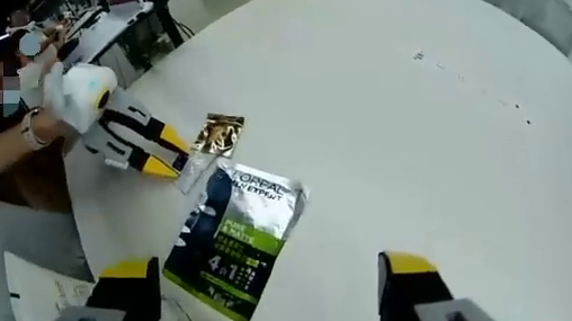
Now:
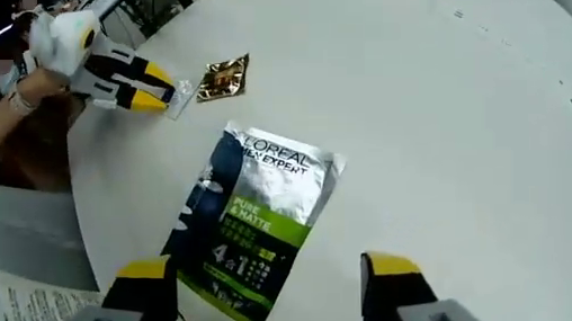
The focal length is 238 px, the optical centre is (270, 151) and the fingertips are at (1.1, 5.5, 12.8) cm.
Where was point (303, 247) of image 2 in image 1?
[279, 255]
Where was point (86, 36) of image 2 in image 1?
[100, 97]
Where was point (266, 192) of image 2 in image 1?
[250, 214]
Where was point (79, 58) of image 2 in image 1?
[93, 117]
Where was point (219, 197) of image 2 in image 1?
[212, 219]
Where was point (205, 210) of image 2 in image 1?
[201, 229]
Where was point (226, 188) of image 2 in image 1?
[219, 212]
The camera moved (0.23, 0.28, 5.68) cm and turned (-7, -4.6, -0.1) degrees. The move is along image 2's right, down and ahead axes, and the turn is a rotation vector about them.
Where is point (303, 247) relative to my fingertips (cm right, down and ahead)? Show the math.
In image 1: (279, 255)
Lens distortion: too large to triangulate
Estimated depth ~ 16.3 cm
Right of the camera ~ 2.5 cm
Down from the camera ~ 7.0 cm
From the fingertips = (right, down, depth) - fingertips = (2.5, 7.0, 16.3) - (1.1, 5.5, 12.8) = (1.4, 1.5, 3.5) cm
If I closed now, would that point be between the fingertips? no
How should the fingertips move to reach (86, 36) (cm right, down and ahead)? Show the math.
In image 1: (100, 97)
Lens distortion: too large to triangulate
Estimated depth ~ 16.8 cm
Right of the camera ~ -19.0 cm
Down from the camera ~ -11.9 cm
From the fingertips = (right, down, depth) - fingertips = (-19.0, -11.9, 16.8) - (1.1, 5.5, 12.8) = (-20.1, -17.4, 4.0) cm
If I closed now, would that point be between the fingertips? no
